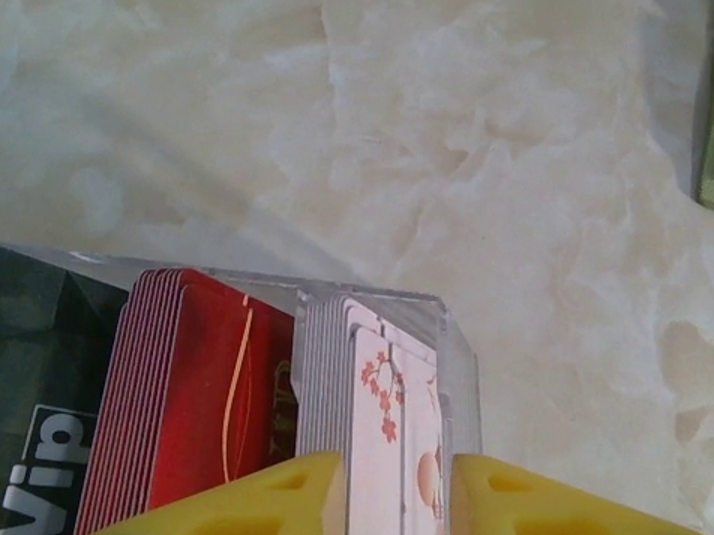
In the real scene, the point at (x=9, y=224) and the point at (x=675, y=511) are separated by 22 centimetres, point to point.
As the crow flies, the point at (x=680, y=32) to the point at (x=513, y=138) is 10 centimetres.
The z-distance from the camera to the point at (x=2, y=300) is 11 centimetres.
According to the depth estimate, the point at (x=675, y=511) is 16 centimetres from the camera.
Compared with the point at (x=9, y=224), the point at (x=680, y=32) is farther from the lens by 5 centimetres.
